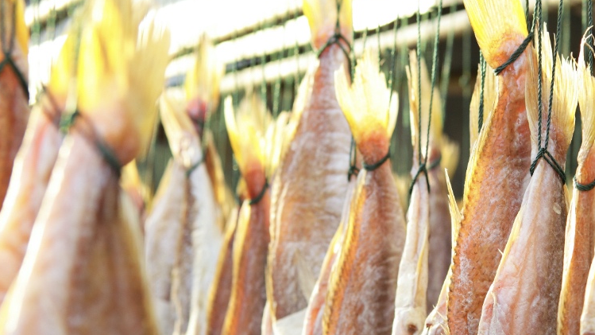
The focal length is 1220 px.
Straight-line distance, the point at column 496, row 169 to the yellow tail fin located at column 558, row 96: 62 millimetres.
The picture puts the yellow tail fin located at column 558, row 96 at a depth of 714 millimetres.
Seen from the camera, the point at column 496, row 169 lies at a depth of 748 millimetres.
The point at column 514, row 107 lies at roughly 741 millimetres from the camera.
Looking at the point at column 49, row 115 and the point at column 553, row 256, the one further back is the point at column 553, row 256.
